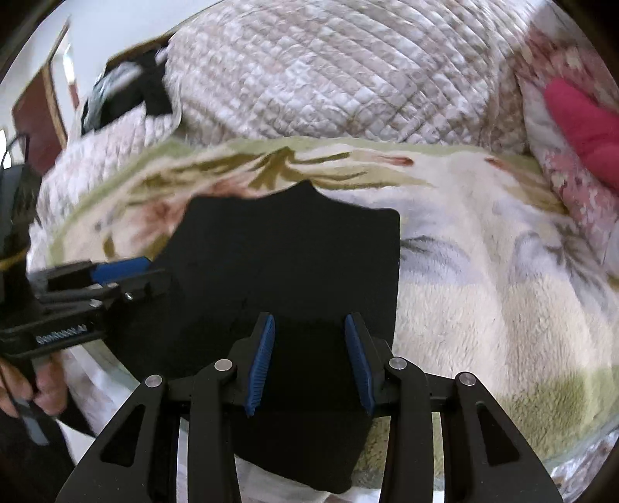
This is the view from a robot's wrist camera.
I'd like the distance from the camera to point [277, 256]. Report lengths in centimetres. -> 16.7 cm
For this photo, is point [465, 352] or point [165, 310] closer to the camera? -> point [465, 352]
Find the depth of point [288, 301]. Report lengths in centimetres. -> 13.9 cm
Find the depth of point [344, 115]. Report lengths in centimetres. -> 40.5 cm
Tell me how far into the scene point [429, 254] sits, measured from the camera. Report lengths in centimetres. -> 17.2 cm
